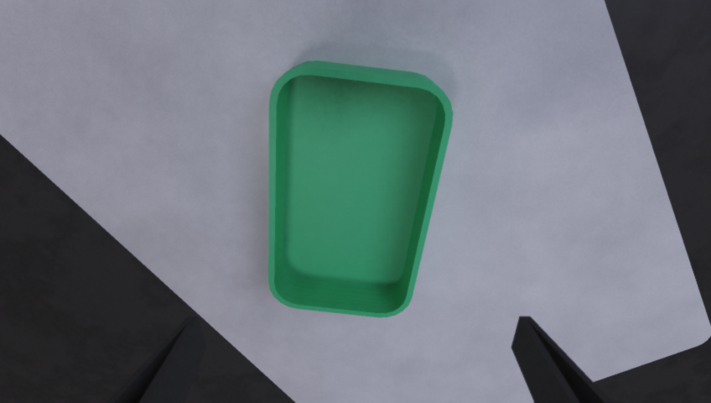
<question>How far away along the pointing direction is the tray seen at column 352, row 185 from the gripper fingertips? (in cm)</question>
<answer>To be level with the tray seen at column 352, row 185, the gripper must still advance 10.7 centimetres.</answer>
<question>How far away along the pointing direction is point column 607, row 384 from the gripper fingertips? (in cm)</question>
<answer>To be level with point column 607, row 384, the gripper must still advance 10.4 centimetres.</answer>
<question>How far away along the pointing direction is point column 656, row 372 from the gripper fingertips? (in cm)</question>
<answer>To be level with point column 656, row 372, the gripper must still advance 10.3 centimetres.</answer>
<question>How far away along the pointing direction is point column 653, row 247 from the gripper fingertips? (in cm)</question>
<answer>To be level with point column 653, row 247, the gripper must still advance 10.5 centimetres.</answer>
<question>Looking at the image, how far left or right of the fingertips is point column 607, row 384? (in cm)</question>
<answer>The side offset from the fingertips to point column 607, row 384 works out to 17.7 centimetres to the right.</answer>
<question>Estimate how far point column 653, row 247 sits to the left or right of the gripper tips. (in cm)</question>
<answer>Measured sideways from the fingers, the position of point column 653, row 247 is 16.7 centimetres to the right.</answer>
